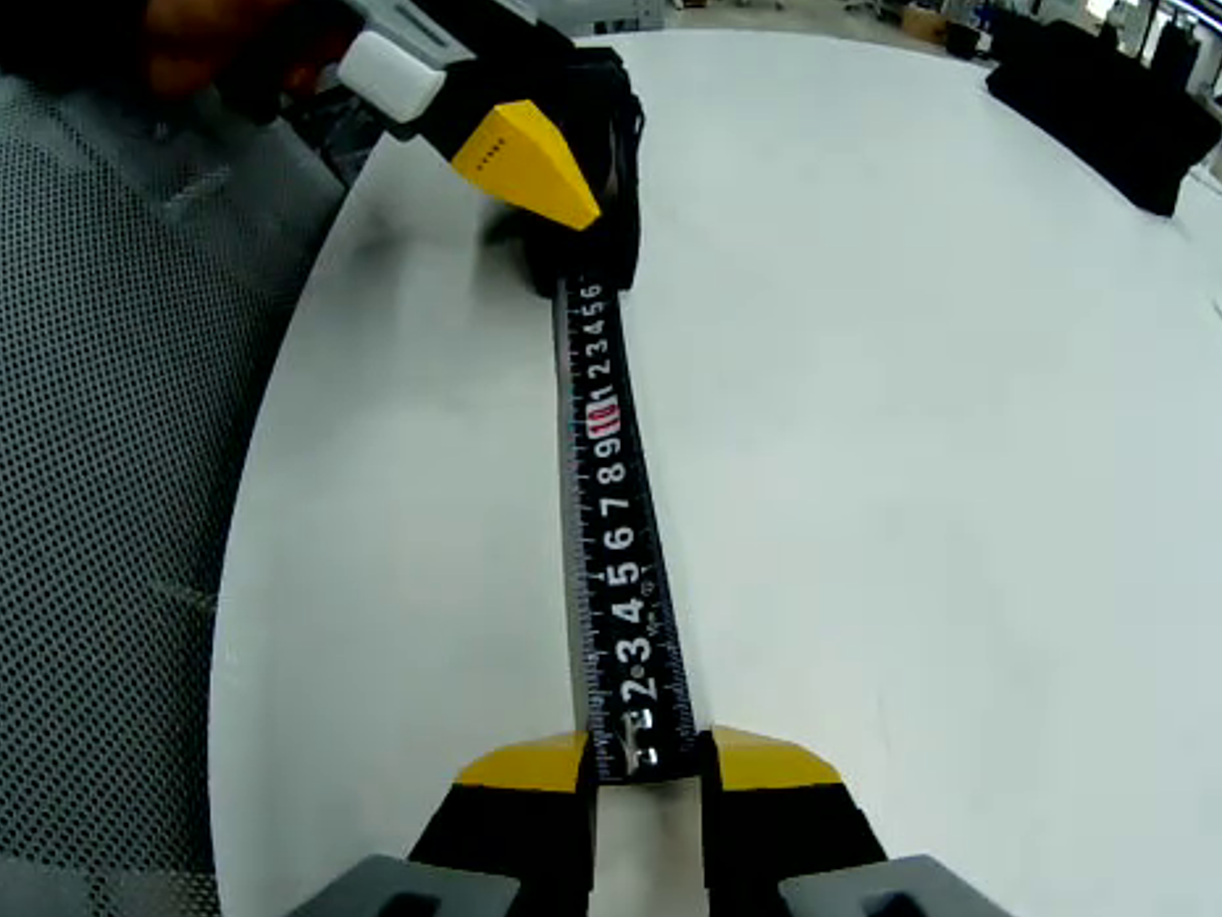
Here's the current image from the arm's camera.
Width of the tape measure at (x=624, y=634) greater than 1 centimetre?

Yes.

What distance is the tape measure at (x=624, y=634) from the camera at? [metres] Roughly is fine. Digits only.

0.13

